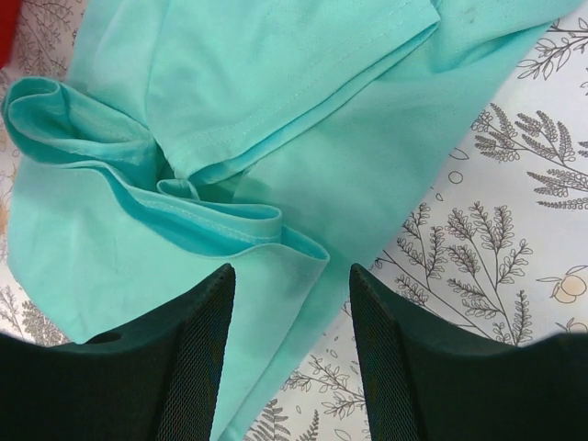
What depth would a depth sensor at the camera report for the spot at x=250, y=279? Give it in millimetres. I'd estimate 176 millimetres.
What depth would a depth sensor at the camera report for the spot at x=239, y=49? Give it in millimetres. I'd estimate 185 millimetres.
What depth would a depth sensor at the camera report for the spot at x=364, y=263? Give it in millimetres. I'd estimate 185 millimetres.
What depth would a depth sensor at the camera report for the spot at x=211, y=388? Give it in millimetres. I'd estimate 107 millimetres.
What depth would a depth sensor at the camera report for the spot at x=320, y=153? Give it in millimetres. I'd estimate 182 millimetres.
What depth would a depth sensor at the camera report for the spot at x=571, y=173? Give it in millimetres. I'd estimate 153 millimetres.
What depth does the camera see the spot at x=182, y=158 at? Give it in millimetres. About 190 millimetres.
